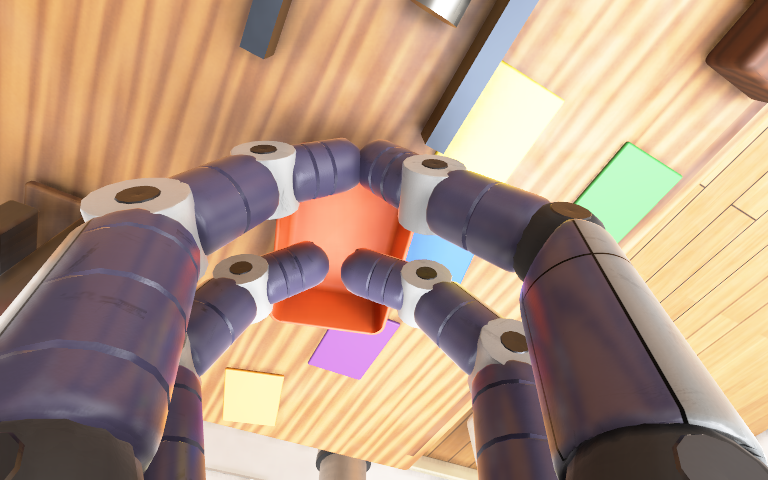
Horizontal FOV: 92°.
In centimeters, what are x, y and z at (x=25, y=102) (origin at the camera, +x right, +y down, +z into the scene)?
(-23.5, -9.0, 24.4)

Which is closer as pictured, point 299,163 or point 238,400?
point 299,163

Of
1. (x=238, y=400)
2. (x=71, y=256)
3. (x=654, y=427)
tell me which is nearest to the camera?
(x=654, y=427)

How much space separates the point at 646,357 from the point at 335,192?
13.4 centimetres

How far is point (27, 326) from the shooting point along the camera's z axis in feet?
0.21

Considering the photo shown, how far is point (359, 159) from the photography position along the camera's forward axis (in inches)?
6.71

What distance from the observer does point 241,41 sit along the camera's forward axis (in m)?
0.21

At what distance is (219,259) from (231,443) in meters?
1.56

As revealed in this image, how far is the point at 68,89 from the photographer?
0.24 metres

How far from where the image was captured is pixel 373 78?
9.57 inches

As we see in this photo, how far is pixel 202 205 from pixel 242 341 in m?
0.28

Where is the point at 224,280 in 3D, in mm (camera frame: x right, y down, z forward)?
(-73, 19, 170)

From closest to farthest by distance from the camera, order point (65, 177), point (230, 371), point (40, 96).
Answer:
point (40, 96)
point (65, 177)
point (230, 371)

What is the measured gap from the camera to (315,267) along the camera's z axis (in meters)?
0.20

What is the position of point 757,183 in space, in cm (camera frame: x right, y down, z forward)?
(116.9, -17.7, 116.2)

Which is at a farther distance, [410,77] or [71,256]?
[410,77]

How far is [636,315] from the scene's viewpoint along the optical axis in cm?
7.4

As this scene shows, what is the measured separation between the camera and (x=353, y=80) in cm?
24.3

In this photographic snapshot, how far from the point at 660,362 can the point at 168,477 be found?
11.9 cm

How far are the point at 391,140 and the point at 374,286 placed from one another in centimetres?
12.2

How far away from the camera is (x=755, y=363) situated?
1619 millimetres

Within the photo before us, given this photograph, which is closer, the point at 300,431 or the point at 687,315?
the point at 300,431

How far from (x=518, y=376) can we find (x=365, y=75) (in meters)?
0.20
